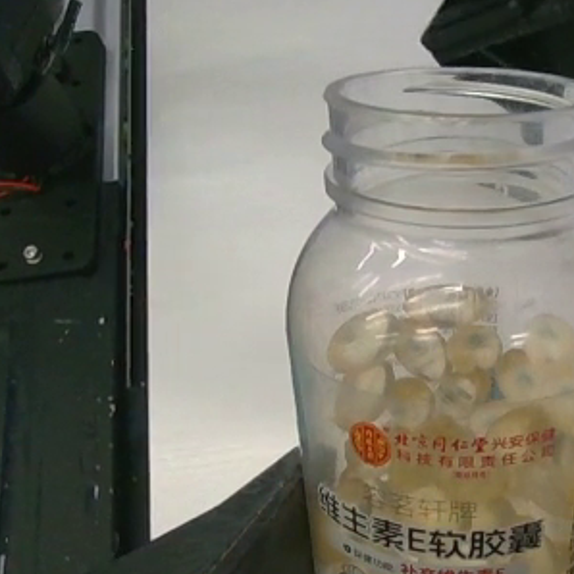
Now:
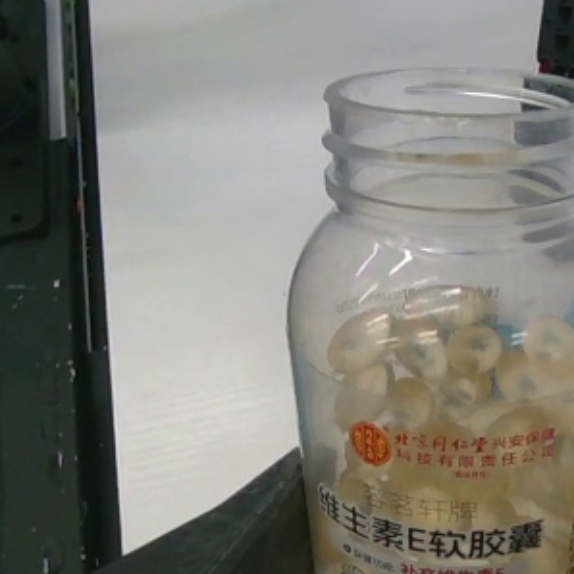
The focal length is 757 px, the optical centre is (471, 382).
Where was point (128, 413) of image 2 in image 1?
[163, 449]
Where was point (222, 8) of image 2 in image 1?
[272, 63]
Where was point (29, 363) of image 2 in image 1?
[72, 395]
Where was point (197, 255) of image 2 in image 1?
[237, 300]
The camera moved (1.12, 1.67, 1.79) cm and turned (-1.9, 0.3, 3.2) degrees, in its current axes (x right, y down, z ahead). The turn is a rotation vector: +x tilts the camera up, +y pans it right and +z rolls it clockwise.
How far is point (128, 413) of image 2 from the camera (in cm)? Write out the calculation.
Match in image 1: (163, 449)
Lens distortion: small
Without the rotation = (163, 449) rotated by (1.9, -0.3, -3.2) degrees = (163, 441)
Parallax in x = 163 - 128 = 35 px
Pixels from centre = 163 - 471 = -308 px
Depth = (focal length · move right - pixels from centre · move ahead) / parallax = (757 · 1.12 - (-308) · 1.79) / 35 = (847.84 - (-551.32)) / 35 = 1399.16 / 35 = 40.0 cm
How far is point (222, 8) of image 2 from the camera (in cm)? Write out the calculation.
Match in image 1: (272, 63)
Lens distortion: small
Without the rotation = (272, 63) rotated by (1.9, -0.3, -3.2) degrees = (246, 45)
Parallax in y = 45 - 8 = 37 px
Pixels from centre = 45 - 382 = -337 px
Depth = (focal length · move down - pixels from centre · move ahead) / parallax = (757 · 1.67 - (-337) · 1.79) / 37 = (1264.19 - (-603.23)) / 37 = 1867.42 / 37 = 50.5 cm
